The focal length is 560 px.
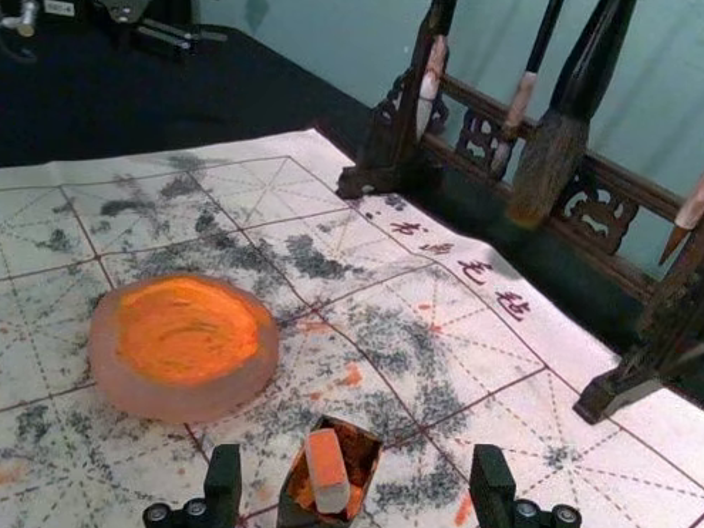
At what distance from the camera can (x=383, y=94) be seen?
2.089 ft

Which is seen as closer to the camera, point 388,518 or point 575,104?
point 388,518

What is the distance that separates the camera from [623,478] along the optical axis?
266mm

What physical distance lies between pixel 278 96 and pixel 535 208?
1.293 ft

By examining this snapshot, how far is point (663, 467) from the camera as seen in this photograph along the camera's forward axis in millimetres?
274

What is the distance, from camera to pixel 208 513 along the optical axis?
135 millimetres

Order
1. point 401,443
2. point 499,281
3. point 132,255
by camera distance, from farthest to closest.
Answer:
point 499,281 > point 132,255 > point 401,443

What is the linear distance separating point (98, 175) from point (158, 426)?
25.2 cm

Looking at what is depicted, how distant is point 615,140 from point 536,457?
0.909 ft

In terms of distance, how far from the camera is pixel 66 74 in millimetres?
593

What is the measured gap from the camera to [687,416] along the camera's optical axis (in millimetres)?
306

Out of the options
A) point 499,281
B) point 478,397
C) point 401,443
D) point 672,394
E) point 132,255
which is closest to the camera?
point 401,443

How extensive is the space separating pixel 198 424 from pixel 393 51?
0.484 m

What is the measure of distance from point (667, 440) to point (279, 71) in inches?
23.63

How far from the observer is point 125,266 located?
1.114 ft

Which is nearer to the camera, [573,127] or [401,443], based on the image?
[401,443]

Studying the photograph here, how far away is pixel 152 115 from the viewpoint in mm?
537

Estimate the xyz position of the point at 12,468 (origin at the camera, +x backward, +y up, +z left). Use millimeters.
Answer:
(-219, -84, 139)

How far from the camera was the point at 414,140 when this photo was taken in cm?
43.8

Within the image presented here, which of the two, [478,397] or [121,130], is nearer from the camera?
[478,397]

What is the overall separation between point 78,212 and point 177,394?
0.194 m

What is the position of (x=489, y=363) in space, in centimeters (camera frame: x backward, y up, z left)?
(-31.7, -5.6, -7.8)

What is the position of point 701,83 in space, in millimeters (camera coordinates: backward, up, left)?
(-385, 121, -233)
